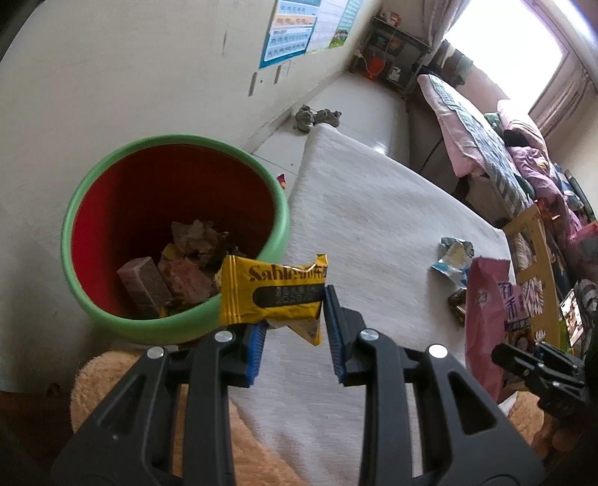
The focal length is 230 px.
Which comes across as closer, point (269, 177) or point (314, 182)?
point (269, 177)

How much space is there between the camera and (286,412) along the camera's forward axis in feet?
0.500

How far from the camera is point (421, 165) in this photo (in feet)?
3.179

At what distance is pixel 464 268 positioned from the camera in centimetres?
25.2

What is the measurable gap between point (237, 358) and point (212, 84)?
0.554 m

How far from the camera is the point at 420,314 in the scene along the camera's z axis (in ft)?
0.773

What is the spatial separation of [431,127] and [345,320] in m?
1.304

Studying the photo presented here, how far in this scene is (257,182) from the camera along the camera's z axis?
0.827 feet

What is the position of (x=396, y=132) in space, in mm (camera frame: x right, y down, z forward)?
(696, -719, 1402)

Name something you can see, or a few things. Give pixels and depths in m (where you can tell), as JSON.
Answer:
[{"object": "yellow Sable wrapper", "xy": [272, 295], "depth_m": 0.102}, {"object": "wooden chair", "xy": [539, 253]}, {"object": "white-clothed table", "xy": [373, 232], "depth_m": 0.275}, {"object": "green-rimmed red bin", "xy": [172, 232], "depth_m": 0.336}, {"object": "bed", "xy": [486, 135]}]

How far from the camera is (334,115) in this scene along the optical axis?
1.116m

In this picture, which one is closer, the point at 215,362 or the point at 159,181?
the point at 215,362

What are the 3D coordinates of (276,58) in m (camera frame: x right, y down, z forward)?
(-0.072, -0.585, 0.602)

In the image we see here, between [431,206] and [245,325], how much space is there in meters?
0.363

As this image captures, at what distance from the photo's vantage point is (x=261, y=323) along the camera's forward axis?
9.6 cm

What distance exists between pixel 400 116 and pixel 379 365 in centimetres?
202.6

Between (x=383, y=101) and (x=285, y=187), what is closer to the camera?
(x=285, y=187)

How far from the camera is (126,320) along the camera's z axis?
116 mm
